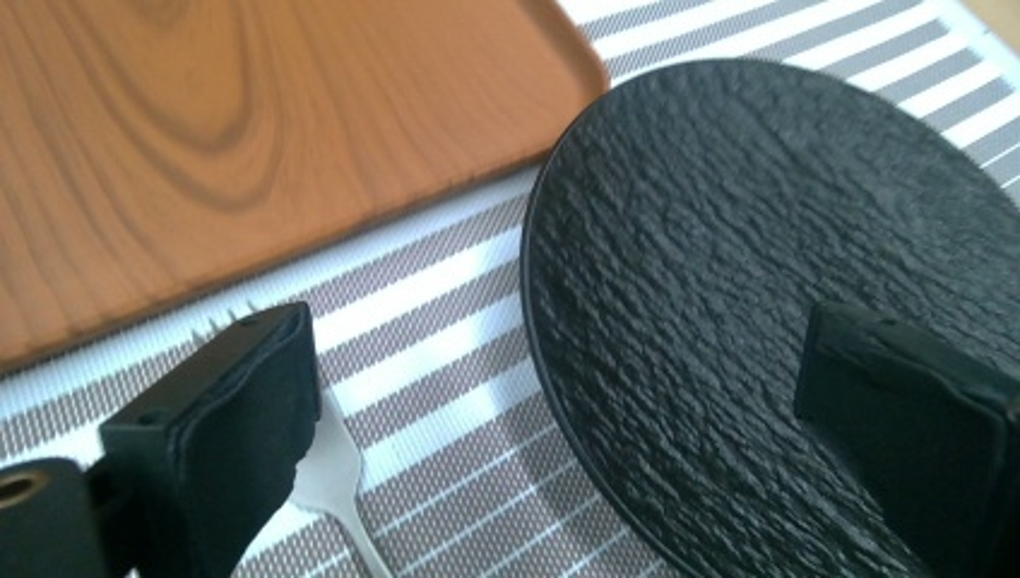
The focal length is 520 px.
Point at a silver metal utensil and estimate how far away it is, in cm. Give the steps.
Position in the image: (328, 480)
Edges: (295, 502), (356, 487)
Size in the image = √((356 - 295)² + (502 - 487)²) = 63 px
Real size ≈ 1.7 cm
Distance from the camera = focal length · real size / size in the image = 520 · 1.7 / 63 = 14.0 cm
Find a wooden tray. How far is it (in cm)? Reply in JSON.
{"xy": [227, 128], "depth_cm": 19.2}
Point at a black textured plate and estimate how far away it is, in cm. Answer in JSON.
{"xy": [749, 196], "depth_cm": 20.9}
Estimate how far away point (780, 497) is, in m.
0.161
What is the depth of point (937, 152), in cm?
21.8
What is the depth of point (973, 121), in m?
0.259
